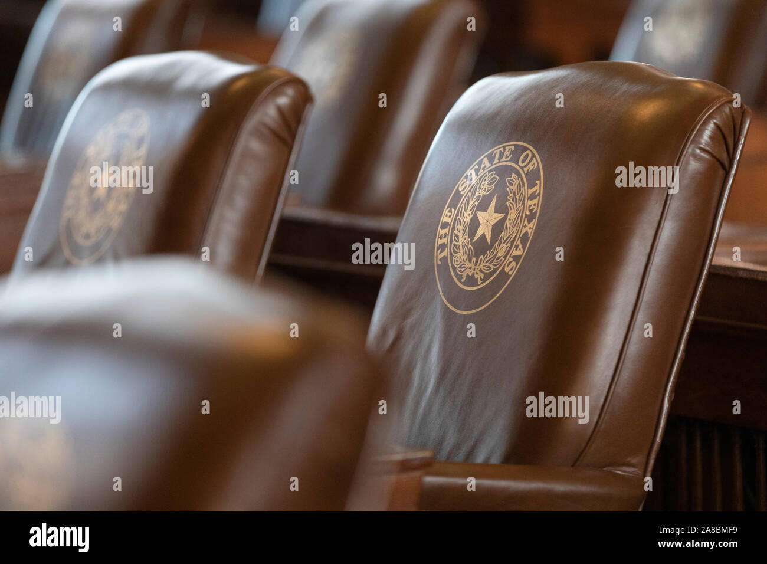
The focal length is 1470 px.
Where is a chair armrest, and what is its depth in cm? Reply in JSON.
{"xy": [528, 488], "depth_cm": 172.9}
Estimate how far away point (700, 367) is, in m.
2.239
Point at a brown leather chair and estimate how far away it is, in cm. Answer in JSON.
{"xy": [555, 282], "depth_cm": 185.0}
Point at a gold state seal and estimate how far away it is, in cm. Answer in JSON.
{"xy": [488, 226], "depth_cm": 198.6}
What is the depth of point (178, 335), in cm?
109.0
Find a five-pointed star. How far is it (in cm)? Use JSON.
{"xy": [487, 221], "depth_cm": 198.8}
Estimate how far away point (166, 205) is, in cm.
227.6
